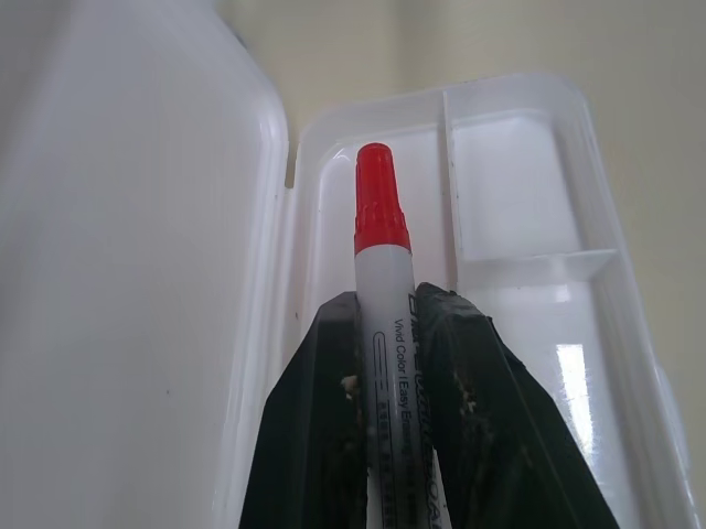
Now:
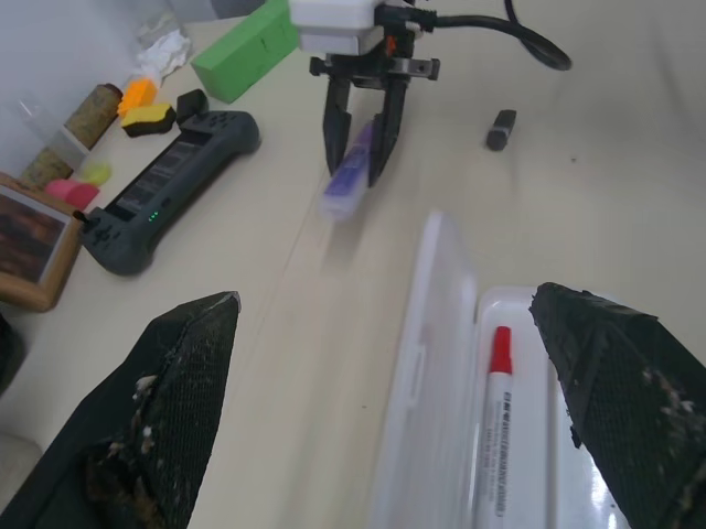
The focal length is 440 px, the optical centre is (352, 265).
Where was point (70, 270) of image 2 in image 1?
out of view
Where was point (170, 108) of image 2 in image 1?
out of view
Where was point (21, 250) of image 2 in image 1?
out of view
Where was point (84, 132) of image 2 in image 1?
out of view
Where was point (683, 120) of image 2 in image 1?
out of view
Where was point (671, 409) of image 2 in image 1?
on the gripper
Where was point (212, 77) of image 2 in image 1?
out of view
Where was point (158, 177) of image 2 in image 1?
out of view
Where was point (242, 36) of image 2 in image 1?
out of view
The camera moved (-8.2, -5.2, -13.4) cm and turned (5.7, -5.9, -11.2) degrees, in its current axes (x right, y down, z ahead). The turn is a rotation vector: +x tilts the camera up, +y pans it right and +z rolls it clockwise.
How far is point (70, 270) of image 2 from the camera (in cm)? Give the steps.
In image 1: out of view, so can't triangulate
Estimated depth ≈ 48.3 cm
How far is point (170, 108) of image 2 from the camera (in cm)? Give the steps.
In image 1: out of view, so can't triangulate
Estimated depth ≈ 58.9 cm
